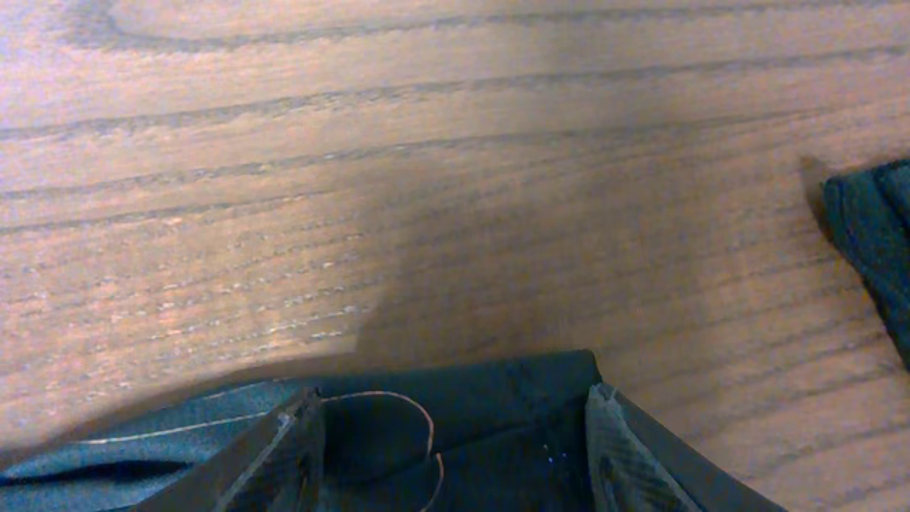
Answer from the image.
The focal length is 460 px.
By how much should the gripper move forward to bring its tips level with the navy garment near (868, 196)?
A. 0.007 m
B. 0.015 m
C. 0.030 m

C

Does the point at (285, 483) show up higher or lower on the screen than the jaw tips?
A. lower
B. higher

A

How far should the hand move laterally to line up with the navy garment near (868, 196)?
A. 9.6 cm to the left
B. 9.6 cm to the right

B

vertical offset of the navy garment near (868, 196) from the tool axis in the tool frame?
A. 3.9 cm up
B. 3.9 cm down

A

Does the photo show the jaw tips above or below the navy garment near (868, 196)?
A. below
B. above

A

